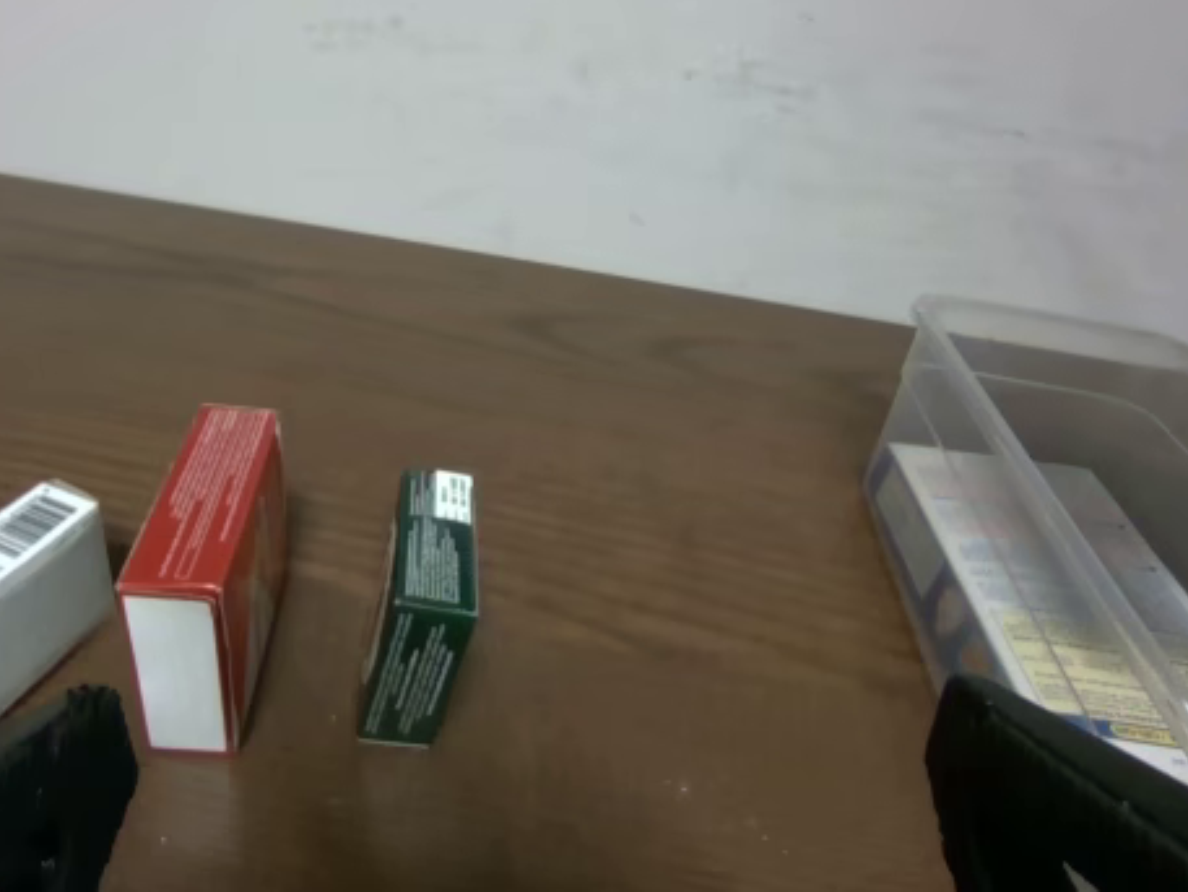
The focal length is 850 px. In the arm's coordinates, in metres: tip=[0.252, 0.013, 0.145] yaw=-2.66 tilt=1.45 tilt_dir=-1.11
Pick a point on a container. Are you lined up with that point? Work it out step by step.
Container: at (1072, 435)
Spot straight below the gripper: below the image
Offset right in the image ≈ 0.277 m
Offset up in the image ≈ 0.263 m
Image right, in the arm's axes = (cos(yaw), sin(yaw)) = (cos(-2.66), sin(-2.66)) = (-0.886, -0.463)
Image up, in the arm's axes = (-sin(yaw), cos(yaw)) = (0.463, -0.886)
Move = offset right * image right + offset up * image up = 0.277 * (-0.886, -0.463) + 0.263 * (0.463, -0.886) = (-0.124, -0.361) m
Target = tip + move = (0.252, 0.013) + (-0.124, -0.361) = (0.128, -0.348) m
Length of the move = sqrt((-0.124)^2 + (-0.361)^2) = 0.382 m
Lined up (within 0.02 m)? 0.382 >= 0.02, so no
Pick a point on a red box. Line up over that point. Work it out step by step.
Red box: at (201, 583)
Spot straight below the gripper: below the image
Offset right in the image ≈ -0.070 m
Offset up in the image ≈ 0.102 m
Image right, in the arm's axes = (cos(yaw), sin(yaw)) = (cos(-2.66), sin(-2.66)) = (-0.886, -0.463)
Image up, in the arm's axes = (-sin(yaw), cos(yaw)) = (0.463, -0.886)
Move = offset right * image right + offset up * image up = -0.070 * (-0.886, -0.463) + 0.102 * (0.463, -0.886) = (0.109, -0.058) m
Target = tip + move = (0.252, 0.013) + (0.109, -0.058) = (0.361, -0.045) m
Length of the move = sqrt(0.109^2 + (-0.058)^2) = 0.123 m
Lined up before the move (within 0.02 m)? 0.123 >= 0.02, so no
